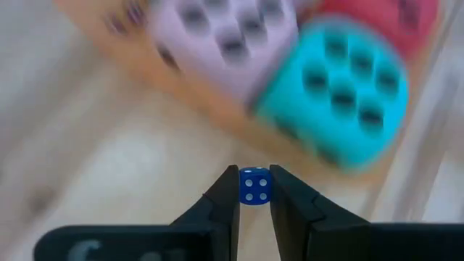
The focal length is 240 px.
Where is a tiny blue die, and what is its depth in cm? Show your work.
Pixel: (254, 185)
Opposite edges: (255, 168), (255, 204)
Size in pixels = 204 - 168 = 36 px
Actual size ≈ 1.6 cm
Depth = focal length * actual size / size in pixels = 240 * 1.6 / 36 = 10.7 cm
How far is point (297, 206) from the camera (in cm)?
6.7
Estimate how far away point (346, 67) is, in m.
0.139
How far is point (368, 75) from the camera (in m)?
0.140
